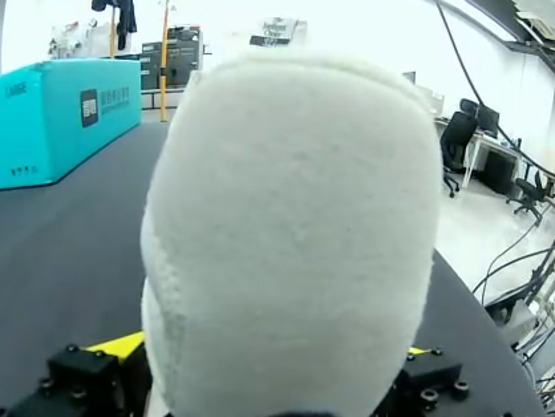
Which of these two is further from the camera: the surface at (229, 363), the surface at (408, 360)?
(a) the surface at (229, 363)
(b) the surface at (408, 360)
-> b
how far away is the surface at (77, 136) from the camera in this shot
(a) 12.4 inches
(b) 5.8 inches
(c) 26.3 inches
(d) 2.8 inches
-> a
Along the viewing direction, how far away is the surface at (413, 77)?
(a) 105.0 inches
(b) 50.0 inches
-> a
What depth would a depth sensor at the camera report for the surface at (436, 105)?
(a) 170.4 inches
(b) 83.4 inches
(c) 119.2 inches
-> c
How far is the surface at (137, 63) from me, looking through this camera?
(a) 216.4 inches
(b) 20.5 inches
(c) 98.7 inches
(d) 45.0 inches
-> b
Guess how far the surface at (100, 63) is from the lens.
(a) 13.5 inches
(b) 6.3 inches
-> a
